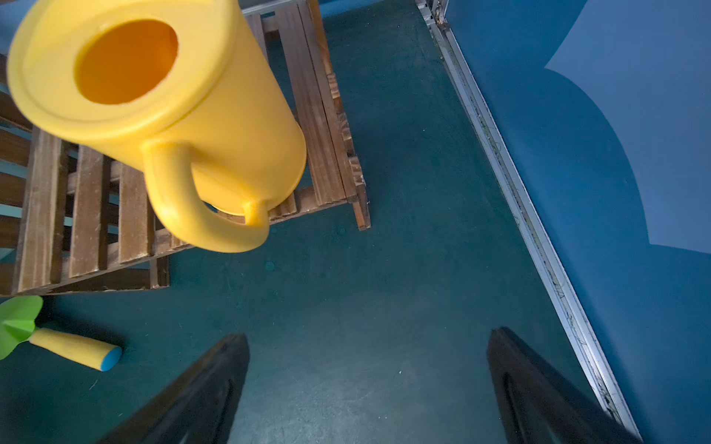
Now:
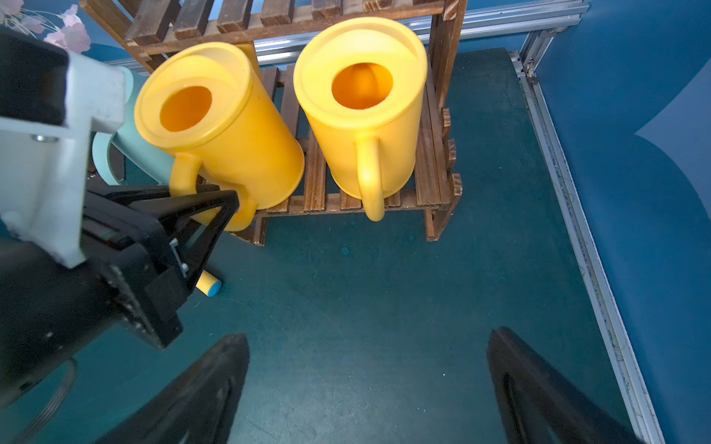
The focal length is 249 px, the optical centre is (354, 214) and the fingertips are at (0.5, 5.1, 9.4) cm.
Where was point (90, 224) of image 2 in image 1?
out of view
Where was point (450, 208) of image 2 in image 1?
[361, 198]
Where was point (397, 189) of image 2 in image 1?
[288, 191]
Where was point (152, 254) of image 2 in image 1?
out of view
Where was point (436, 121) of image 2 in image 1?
[327, 93]
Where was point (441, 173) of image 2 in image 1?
[341, 158]
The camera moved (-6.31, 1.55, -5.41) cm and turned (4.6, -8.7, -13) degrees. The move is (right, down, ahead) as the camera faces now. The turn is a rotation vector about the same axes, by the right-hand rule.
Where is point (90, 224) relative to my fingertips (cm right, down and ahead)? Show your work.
Match in image 1: out of view, so can't triangulate
Depth by eye ≈ 12.9 cm
Right of the camera = (x − centre x) × depth / focal length = (90 − 354) × 12.9 / 249 = -13.7 cm
Down from the camera = (y − centre y) × depth / focal length = (224 − 214) × 12.9 / 249 = 0.5 cm
Offset = (right, down, depth) − fingertips = (-13.7, 0.5, 12.9) − (0.5, 5.1, 9.4) = (-14.2, -4.6, 3.5) cm
Would closing now pinch that exact spot? no
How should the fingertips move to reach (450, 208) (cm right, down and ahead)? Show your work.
Match in image 1: (361, 198)
Lens distortion: small
Without the rotation = (361, 198) rotated by (-4.6, 8.7, 13) degrees = (400, 224)
Shift in x = 400 − 450 = -50 px
Pixels from centre = 400 − 354 = 46 px
Depth = (focal length × move right − pixels from centre × move ahead) / shift = (249 × (-6.31) − 46 × (-5.41)) / (-50) = (-1571.19 − (-248.86)) / (-50) = -1322.33 / (-50) = 26.4 cm
Right of the camera = (x − centre x) × depth / focal length = (450 − 354) × 26.4 / 249 = 10.2 cm
Down from the camera = (y − centre y) × depth / focal length = (208 − 214) × 26.4 / 249 = -0.6 cm
Offset = (right, down, depth) − fingertips = (10.2, -0.6, 26.4) − (0.5, 5.1, 9.4) = (9.7, -5.7, 17.0) cm
Would closing now pinch that exact spot? no
